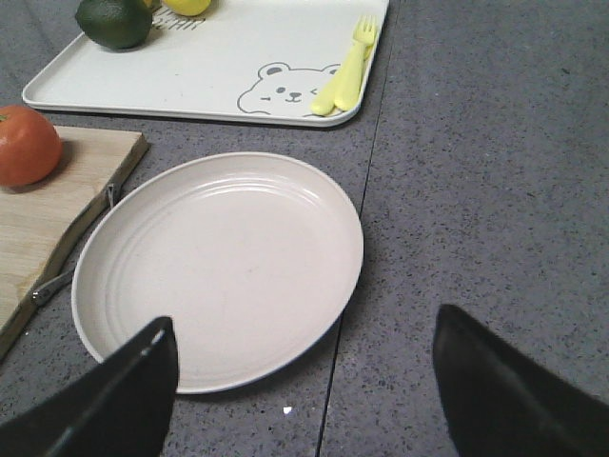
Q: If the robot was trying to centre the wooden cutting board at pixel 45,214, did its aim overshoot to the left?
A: no
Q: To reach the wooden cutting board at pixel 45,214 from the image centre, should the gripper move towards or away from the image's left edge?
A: towards
